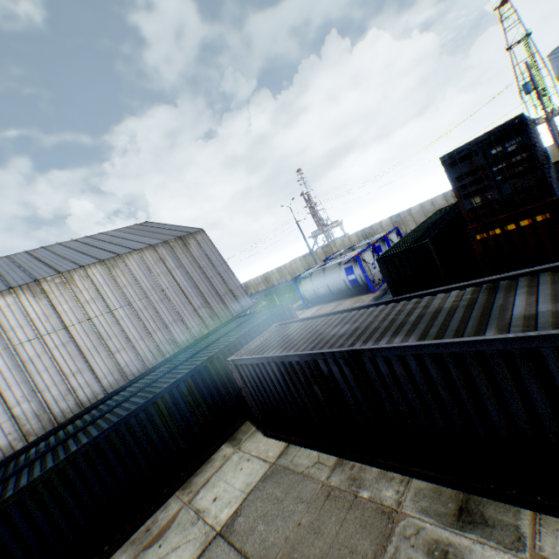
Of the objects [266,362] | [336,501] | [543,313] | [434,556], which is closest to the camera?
[543,313]

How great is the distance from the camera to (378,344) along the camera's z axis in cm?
551

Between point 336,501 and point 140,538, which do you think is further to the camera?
point 140,538

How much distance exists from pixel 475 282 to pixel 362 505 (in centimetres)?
518

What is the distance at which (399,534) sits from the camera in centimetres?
493

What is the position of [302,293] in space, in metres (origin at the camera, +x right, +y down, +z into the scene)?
(2.00, 1.17, 24.16)

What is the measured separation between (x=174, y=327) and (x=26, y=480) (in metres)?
16.1

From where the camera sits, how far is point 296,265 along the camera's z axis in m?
46.4

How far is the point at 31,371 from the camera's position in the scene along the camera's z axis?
17688 mm

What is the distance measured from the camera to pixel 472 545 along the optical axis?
433 cm

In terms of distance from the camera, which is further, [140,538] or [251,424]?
[251,424]

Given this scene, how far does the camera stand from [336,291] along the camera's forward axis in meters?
21.8

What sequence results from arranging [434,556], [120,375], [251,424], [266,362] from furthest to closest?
1. [120,375]
2. [251,424]
3. [266,362]
4. [434,556]

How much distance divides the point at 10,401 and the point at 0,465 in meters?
8.71

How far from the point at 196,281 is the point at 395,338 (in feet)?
76.9

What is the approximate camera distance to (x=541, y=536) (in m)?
4.06

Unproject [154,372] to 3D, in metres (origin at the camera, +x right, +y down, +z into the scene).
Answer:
(-6.27, 4.65, 13.98)

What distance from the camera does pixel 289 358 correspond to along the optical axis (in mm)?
7055

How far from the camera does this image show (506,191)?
396 inches

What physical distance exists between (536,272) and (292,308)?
10.1 metres

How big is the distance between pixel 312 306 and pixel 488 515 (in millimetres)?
19670

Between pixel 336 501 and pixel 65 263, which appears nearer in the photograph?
pixel 336 501

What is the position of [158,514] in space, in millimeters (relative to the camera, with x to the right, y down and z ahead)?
(-3642, 7060, 8414)
